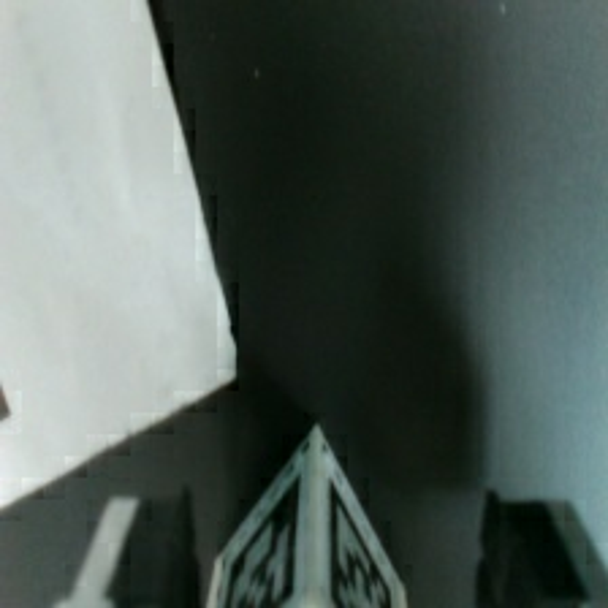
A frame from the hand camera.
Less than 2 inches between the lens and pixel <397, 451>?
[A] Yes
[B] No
B
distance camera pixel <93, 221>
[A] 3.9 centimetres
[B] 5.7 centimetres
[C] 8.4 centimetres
C
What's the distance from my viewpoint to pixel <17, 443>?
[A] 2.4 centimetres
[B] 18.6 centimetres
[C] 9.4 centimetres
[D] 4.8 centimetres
C
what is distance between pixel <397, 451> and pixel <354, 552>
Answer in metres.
0.016 metres.
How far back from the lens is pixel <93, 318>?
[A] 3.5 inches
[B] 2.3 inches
A
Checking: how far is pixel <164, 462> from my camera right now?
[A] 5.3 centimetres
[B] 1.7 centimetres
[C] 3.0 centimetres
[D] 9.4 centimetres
D
